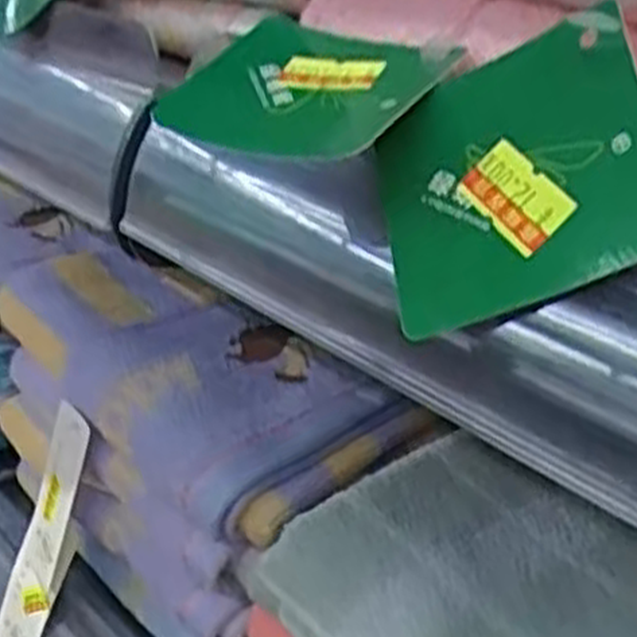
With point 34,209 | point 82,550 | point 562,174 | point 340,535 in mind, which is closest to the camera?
point 562,174

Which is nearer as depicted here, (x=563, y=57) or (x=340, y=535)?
(x=563, y=57)

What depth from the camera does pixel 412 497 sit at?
0.326 m

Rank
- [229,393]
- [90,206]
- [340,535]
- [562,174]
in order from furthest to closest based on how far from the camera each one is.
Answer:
[229,393] → [340,535] → [90,206] → [562,174]

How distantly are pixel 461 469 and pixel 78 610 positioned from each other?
18.7 centimetres

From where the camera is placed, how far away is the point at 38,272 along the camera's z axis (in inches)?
17.93

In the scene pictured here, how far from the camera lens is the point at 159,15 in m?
0.312

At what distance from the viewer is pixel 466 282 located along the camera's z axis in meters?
0.178

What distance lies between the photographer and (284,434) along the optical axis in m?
0.363

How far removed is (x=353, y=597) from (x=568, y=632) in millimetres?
62

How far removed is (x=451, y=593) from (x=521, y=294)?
142 mm

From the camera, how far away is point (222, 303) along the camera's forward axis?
0.443 m

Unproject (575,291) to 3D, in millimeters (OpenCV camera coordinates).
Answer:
(43, -4, 168)

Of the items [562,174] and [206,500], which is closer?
[562,174]

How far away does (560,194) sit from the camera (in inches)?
6.89

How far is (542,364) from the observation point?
17.2cm

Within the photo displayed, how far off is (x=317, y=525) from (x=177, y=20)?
166mm

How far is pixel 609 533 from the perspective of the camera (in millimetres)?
320

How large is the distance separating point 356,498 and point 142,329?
13.8 centimetres

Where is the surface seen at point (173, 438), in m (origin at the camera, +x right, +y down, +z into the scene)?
(-0.055, 0.045, 0.364)

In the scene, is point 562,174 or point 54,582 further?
point 54,582

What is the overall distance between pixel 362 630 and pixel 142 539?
0.472 feet

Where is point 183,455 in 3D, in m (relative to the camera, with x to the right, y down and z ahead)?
(-0.050, 0.051, 0.359)
